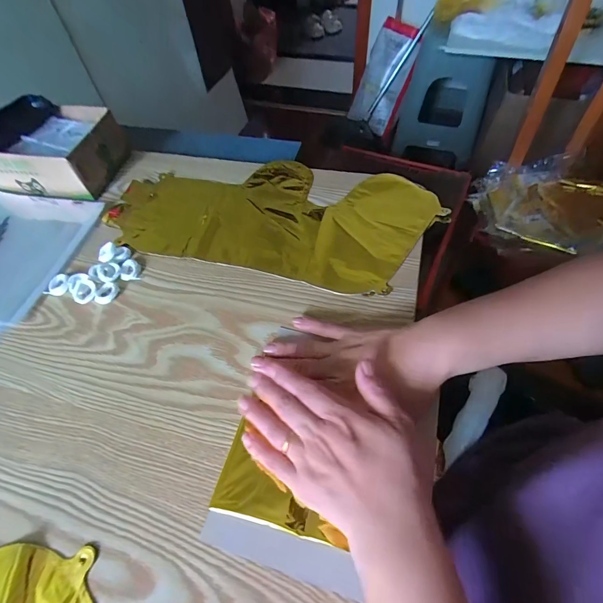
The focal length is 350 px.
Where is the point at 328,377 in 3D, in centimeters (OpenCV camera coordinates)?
(2.5, 6.9, 31.0)

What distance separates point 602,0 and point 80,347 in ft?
7.343

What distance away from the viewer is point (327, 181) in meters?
0.497

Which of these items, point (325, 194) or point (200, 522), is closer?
point (200, 522)

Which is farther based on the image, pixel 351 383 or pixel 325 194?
pixel 325 194

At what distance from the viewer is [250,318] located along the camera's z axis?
0.377 m

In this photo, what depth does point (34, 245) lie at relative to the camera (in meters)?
0.569

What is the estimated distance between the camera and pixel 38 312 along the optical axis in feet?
1.331

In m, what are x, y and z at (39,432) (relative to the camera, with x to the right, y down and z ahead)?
(-0.245, 0.123, 0.323)

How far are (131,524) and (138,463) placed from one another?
45 millimetres

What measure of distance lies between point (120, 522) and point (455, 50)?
6.222ft

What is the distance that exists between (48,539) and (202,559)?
12.7 cm

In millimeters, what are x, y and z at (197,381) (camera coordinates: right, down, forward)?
(-103, 79, 341)

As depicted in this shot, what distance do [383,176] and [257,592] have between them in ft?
1.582

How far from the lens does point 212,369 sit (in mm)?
346

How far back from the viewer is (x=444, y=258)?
767 mm

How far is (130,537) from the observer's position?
0.892ft

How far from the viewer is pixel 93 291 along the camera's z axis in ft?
1.339

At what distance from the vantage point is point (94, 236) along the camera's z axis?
0.467 m

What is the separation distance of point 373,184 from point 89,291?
0.392m

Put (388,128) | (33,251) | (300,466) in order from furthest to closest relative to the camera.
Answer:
(388,128) → (33,251) → (300,466)

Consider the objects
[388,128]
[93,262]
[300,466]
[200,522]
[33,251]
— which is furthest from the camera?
[388,128]

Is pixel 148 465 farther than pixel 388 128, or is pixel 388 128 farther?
pixel 388 128
